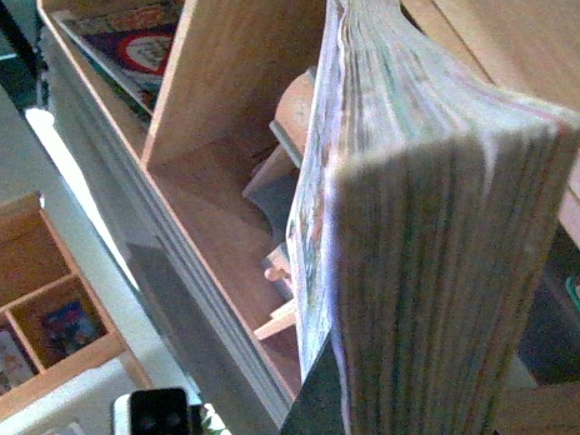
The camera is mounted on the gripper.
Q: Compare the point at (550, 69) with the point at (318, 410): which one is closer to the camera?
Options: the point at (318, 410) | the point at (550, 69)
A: the point at (318, 410)
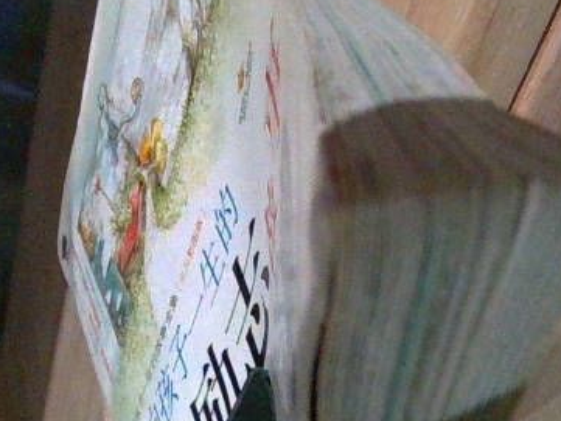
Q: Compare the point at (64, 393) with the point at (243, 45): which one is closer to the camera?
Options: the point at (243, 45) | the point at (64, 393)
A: the point at (243, 45)
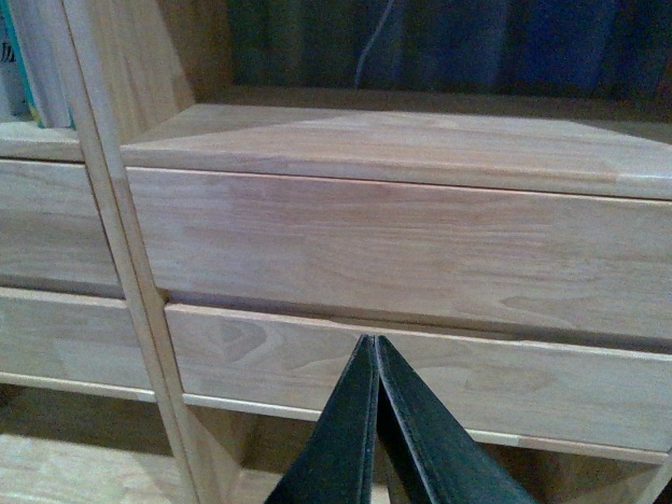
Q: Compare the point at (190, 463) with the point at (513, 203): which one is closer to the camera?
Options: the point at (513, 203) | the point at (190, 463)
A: the point at (513, 203)
